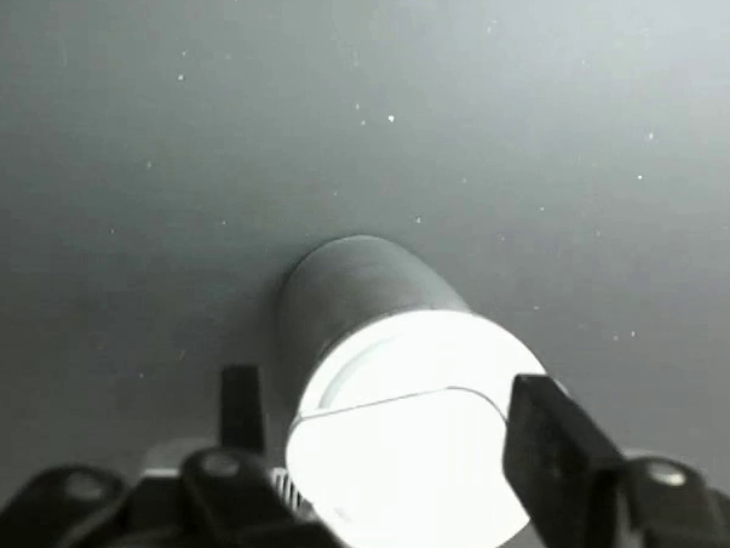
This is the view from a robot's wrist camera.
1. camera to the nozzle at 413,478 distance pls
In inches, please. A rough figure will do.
11
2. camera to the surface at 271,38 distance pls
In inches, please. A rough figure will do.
20
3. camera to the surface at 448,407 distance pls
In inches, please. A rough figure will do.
11
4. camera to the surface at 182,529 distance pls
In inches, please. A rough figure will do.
5
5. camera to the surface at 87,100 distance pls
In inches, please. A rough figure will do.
19
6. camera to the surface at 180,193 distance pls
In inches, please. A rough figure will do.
20
